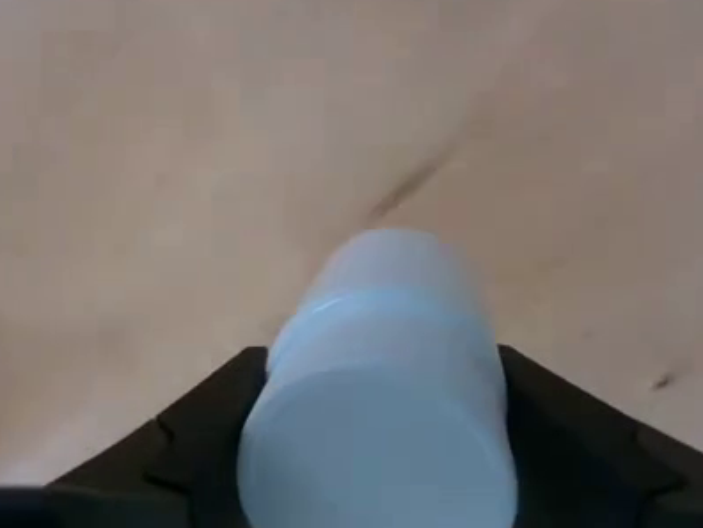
How far away does the white pill bottle at (377, 409) sit from the point where this was shot? A rough figure will do.

3 inches

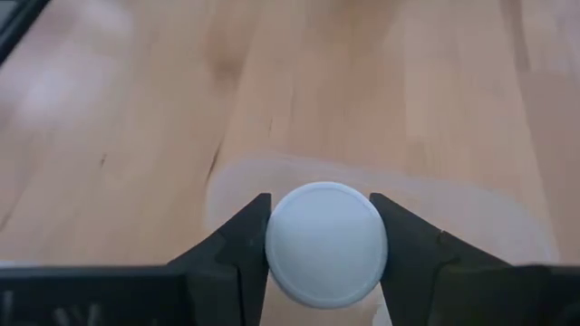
How far away does the pill bottle at (327, 244) sit from the point where this was shot? A rough figure will do.

3 inches

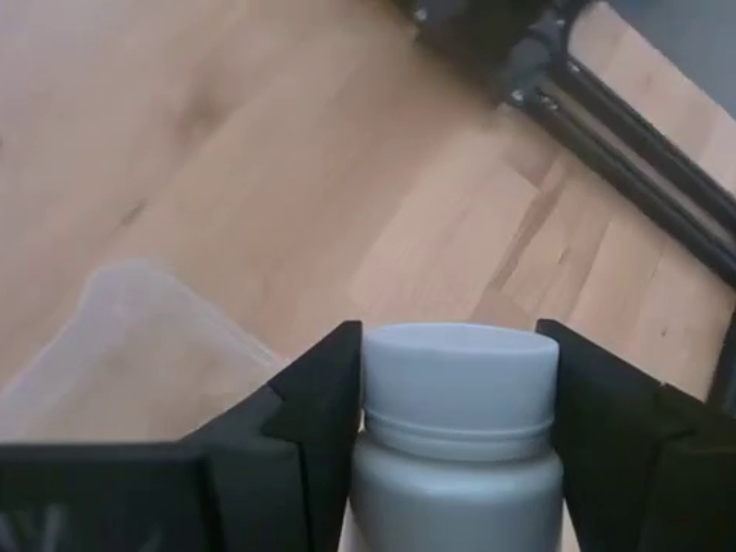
How far away does the white pill bottle at (459, 445) sit from the point where this was shot? A rough figure will do.

3 inches

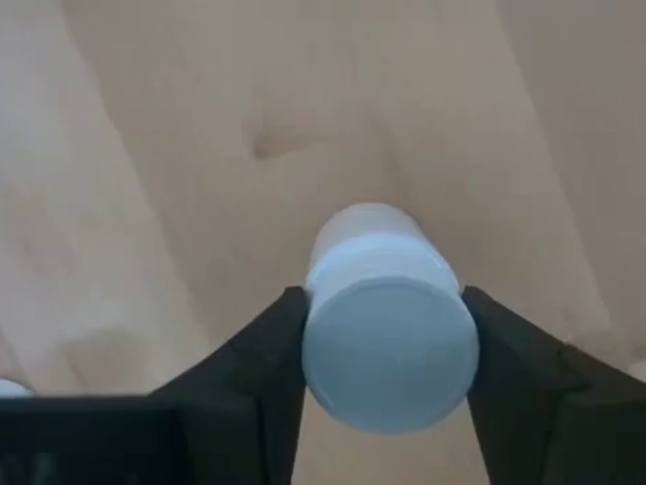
How far away does the upright pill bottle at (386, 324) sit from the point where this was shot?
A. 13 inches
B. 3 inches
C. 8 inches
D. 5 inches

B

